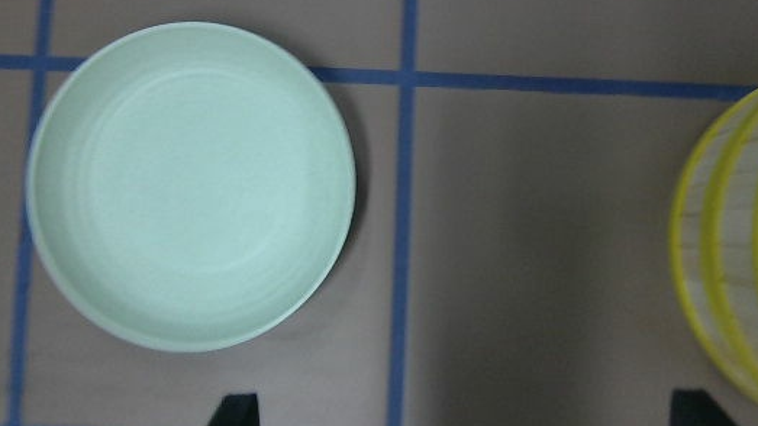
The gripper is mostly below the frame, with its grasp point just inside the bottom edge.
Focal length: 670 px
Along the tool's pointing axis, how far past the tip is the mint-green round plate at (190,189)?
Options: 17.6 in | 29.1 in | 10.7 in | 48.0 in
10.7 in
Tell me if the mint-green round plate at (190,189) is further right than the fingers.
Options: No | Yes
No
